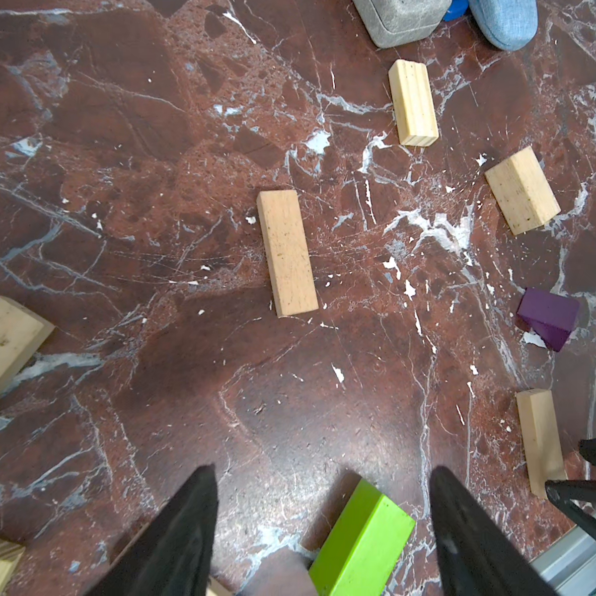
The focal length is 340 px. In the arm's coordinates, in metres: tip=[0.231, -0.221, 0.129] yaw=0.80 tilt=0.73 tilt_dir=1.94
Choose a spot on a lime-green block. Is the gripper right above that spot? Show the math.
Lime-green block: pixel (357, 557)
Where the gripper would land: (252, 422)
Offset right in the picture: about 0.057 m
Offset up in the picture: about -0.069 m
Picture right, in the arm's axes = (cos(yaw), sin(yaw)) = (cos(0.80), sin(0.80)) = (0.697, 0.717)
Picture up, in the arm's axes = (-sin(yaw), cos(yaw)) = (-0.717, 0.697)
Move = offset right * picture right + offset up * picture up = 0.057 * (0.697, 0.717) + (-0.069) * (-0.717, 0.697) = (0.089, -0.007) m
Target = tip + move = (0.231, -0.221) + (0.089, -0.007) = (0.320, -0.228) m
Distance to move = sqrt(0.089^2 + (-0.007)^2) = 0.089 m
Lined up (within 0.02 m)? 0.089 >= 0.02, so no
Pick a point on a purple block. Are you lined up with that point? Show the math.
Purple block: pixel (549, 311)
Where the gripper would land: (252, 422)
Offset right in the picture: about 0.248 m
Offset up in the picture: about 0.073 m
Picture right, in the arm's axes = (cos(yaw), sin(yaw)) = (cos(0.80), sin(0.80)) = (0.697, 0.717)
Picture up, in the arm's axes = (-sin(yaw), cos(yaw)) = (-0.717, 0.697)
Move = offset right * picture right + offset up * picture up = 0.248 * (0.697, 0.717) + 0.073 * (-0.717, 0.697) = (0.121, 0.229) m
Target = tip + move = (0.231, -0.221) + (0.121, 0.229) = (0.352, 0.008) m
Distance to move = sqrt(0.121^2 + 0.229^2) = 0.259 m
Lined up (within 0.02 m)? 0.259 >= 0.02, so no
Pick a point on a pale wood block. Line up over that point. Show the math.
Pale wood block: pixel (516, 179)
Where the gripper would land: (252, 422)
Offset right in the picture: about 0.208 m
Offset up in the picture: about 0.175 m
Picture right, in the arm's axes = (cos(yaw), sin(yaw)) = (cos(0.80), sin(0.80)) = (0.697, 0.717)
Picture up, in the arm's axes = (-sin(yaw), cos(yaw)) = (-0.717, 0.697)
Move = offset right * picture right + offset up * picture up = 0.208 * (0.697, 0.717) + 0.175 * (-0.717, 0.697) = (0.020, 0.271) m
Target = tip + move = (0.231, -0.221) + (0.020, 0.271) = (0.251, 0.050) m
Distance to move = sqrt(0.020^2 + 0.271^2) = 0.272 m
Lined up to begin with (within 0.02 m)? 0.272 >= 0.02, so no
